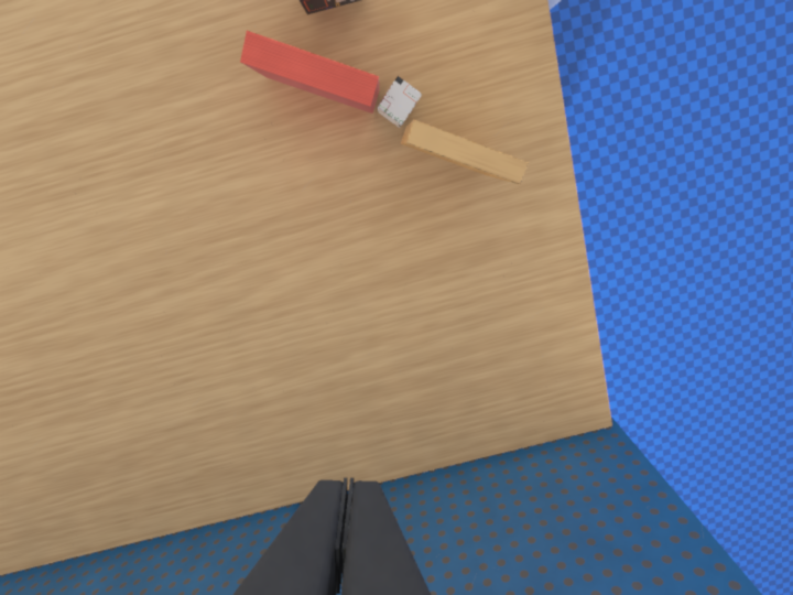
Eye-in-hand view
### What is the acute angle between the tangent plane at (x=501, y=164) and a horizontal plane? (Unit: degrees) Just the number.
0

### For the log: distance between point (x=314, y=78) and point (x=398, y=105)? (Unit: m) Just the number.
0.081

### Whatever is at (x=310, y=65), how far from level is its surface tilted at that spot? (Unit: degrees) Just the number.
0

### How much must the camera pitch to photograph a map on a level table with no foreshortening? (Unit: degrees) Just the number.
17

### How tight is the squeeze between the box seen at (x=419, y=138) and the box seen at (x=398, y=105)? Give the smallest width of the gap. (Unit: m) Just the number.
0.005

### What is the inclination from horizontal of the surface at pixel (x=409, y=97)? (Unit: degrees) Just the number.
0

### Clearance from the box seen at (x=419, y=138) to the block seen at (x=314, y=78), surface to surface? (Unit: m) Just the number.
0.039

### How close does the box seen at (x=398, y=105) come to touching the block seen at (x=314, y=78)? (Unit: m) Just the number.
0.005

